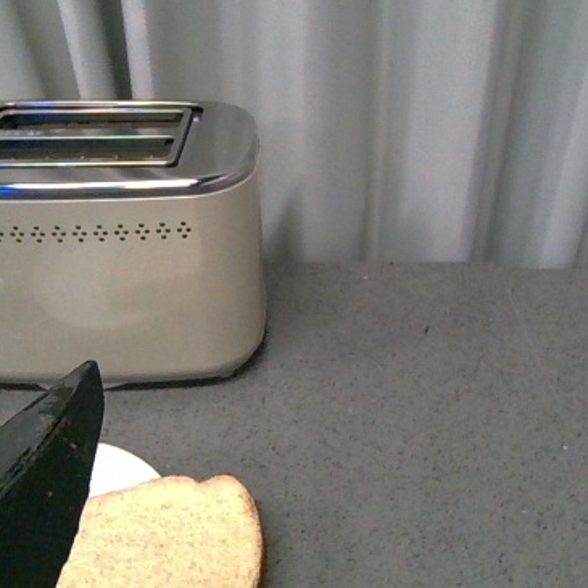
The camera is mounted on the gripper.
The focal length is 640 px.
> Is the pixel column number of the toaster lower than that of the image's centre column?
Yes.
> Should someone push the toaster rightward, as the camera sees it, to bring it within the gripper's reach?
Yes.
